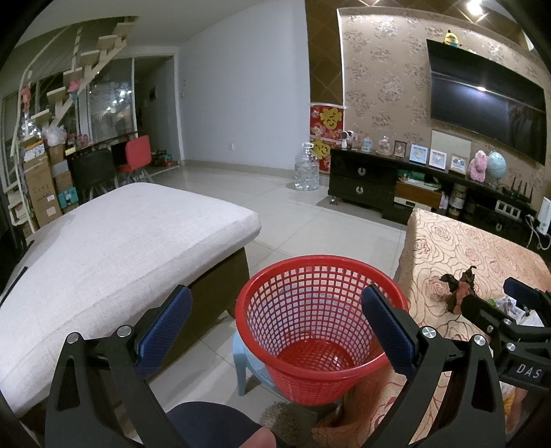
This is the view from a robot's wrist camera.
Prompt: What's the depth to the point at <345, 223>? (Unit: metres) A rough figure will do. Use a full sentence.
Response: The z-distance from the camera to the point at <345, 223> is 1.38 m.

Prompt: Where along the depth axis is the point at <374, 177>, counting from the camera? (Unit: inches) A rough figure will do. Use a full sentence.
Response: From the viewpoint of this photo, the point at <374, 177> is 53 in away.

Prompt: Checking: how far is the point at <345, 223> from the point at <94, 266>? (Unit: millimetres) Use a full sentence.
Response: In the real scene, the point at <345, 223> and the point at <94, 266> are separated by 1362 mm, point to point.

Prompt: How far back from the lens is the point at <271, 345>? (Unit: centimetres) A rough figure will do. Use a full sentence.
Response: The point at <271, 345> is at a depth of 33 cm.

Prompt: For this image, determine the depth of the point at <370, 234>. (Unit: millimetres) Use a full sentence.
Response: Relative to the camera, the point at <370, 234> sits at a depth of 1251 mm.

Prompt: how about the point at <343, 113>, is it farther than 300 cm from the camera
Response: No.

